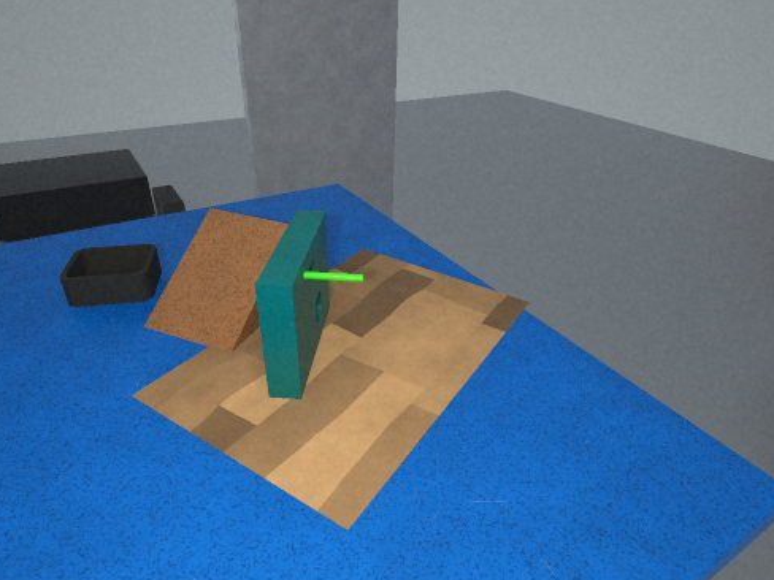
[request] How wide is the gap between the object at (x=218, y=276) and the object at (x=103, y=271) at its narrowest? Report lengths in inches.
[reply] 1.4
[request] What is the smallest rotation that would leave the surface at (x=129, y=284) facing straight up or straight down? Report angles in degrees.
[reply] 88
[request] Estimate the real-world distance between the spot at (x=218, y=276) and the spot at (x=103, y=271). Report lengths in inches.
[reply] 7.3
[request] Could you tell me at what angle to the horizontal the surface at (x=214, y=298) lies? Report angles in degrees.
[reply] 34
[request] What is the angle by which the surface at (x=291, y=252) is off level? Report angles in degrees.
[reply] 0
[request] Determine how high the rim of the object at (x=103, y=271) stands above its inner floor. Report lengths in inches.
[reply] 1.2
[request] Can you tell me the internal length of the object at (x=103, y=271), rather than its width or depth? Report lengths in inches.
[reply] 3.2
